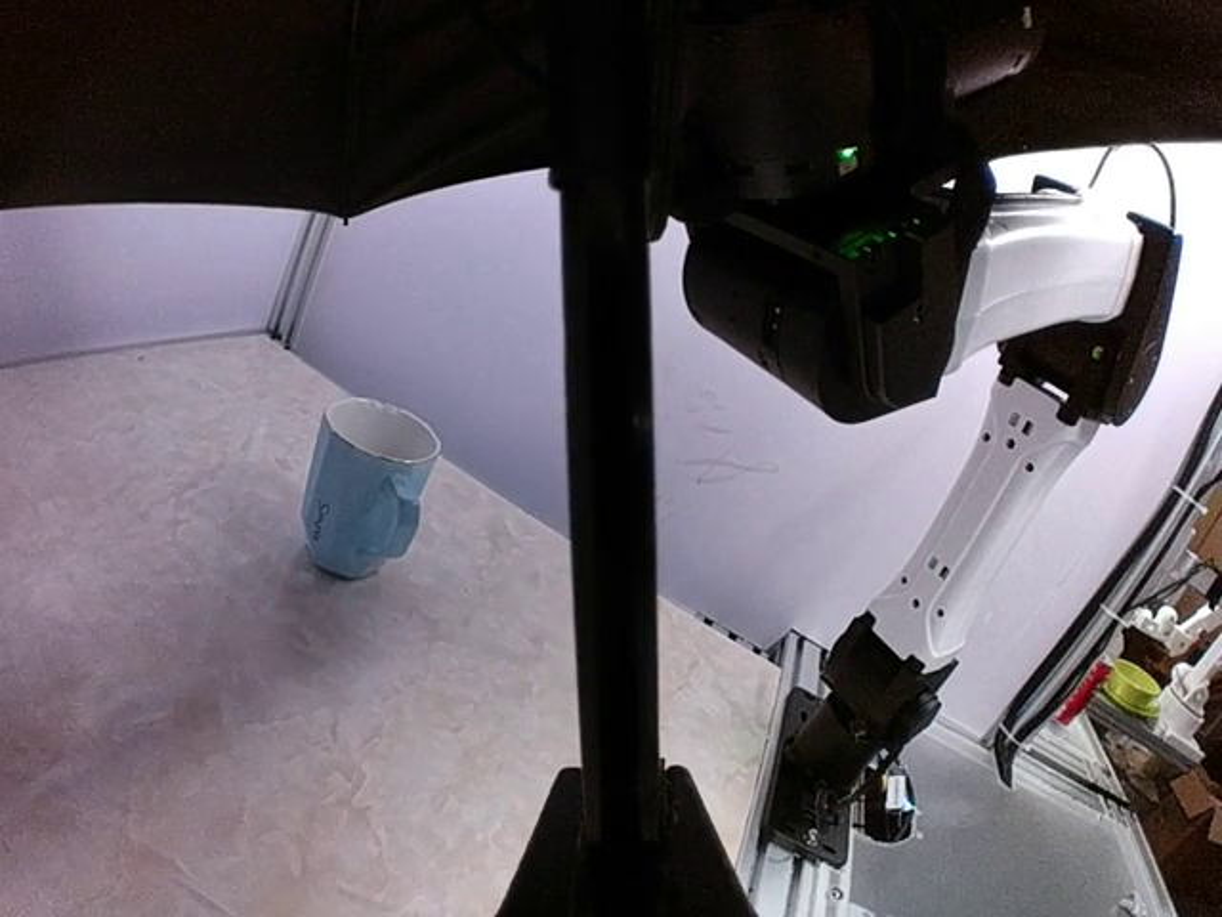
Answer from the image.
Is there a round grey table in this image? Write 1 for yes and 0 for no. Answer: 0
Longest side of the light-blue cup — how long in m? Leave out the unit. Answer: 0.131
